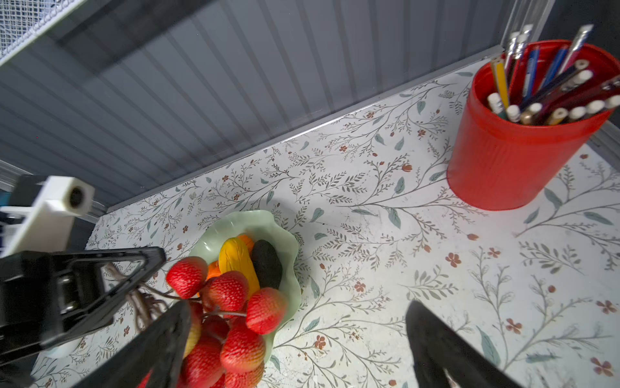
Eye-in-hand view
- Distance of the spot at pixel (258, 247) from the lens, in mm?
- 361 millimetres from the camera.
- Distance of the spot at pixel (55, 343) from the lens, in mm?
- 163 millimetres from the camera.
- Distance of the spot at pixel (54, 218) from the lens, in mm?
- 202 millimetres from the camera.
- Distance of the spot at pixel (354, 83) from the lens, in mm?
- 481 millimetres from the camera.
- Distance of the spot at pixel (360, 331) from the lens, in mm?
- 290 millimetres from the camera.
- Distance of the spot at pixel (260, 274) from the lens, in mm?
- 331 millimetres from the camera.
